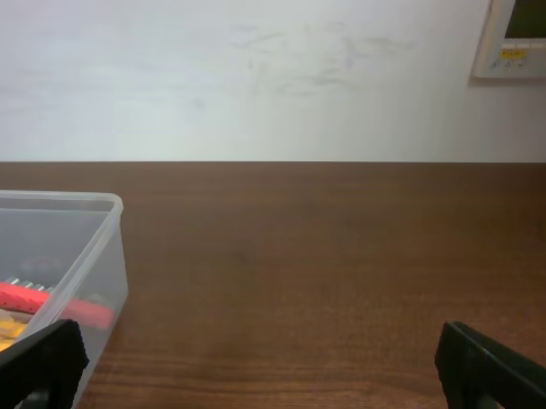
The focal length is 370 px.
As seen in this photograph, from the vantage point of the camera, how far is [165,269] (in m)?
0.37

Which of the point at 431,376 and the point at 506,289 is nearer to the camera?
the point at 431,376

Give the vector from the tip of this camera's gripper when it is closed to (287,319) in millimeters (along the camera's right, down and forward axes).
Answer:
(17, 66, 228)

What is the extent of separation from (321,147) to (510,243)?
303mm

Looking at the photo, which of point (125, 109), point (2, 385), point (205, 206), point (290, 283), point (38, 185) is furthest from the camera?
point (125, 109)

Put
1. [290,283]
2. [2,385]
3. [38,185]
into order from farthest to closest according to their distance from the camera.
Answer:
[38,185]
[290,283]
[2,385]

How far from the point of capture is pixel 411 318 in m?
0.33

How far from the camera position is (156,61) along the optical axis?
1.784ft

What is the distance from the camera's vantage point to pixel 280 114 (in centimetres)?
59.2

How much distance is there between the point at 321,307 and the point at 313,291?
21 mm

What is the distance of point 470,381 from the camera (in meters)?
0.08

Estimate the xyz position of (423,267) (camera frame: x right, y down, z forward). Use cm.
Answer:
(15.7, 6.6, 39.3)

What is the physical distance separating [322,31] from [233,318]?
42.3 cm

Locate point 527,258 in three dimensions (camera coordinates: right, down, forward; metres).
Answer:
(0.277, 0.059, 0.413)

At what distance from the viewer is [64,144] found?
1.969 ft

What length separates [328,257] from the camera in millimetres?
403

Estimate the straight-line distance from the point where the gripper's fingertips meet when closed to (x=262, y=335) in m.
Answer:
0.22

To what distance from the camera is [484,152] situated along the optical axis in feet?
2.09

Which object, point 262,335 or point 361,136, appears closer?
point 262,335

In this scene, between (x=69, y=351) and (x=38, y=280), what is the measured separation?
0.31 m

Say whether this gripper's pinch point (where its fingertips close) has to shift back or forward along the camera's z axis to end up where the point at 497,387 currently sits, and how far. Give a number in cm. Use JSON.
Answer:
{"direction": "back", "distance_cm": 2.1}

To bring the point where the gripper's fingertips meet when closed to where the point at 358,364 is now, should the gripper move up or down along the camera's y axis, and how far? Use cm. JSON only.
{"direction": "down", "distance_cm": 8.8}

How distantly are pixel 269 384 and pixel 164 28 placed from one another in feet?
1.60

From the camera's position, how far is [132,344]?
292 mm

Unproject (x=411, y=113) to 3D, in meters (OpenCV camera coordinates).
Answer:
(0.221, -0.147, 0.599)

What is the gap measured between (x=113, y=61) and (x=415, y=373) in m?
0.55
